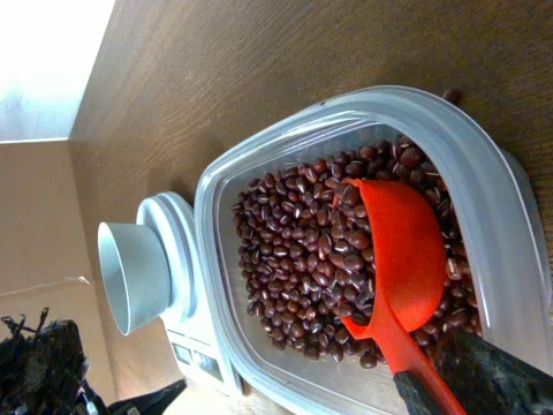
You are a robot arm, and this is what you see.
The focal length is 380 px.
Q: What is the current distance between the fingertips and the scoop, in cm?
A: 5.9 cm
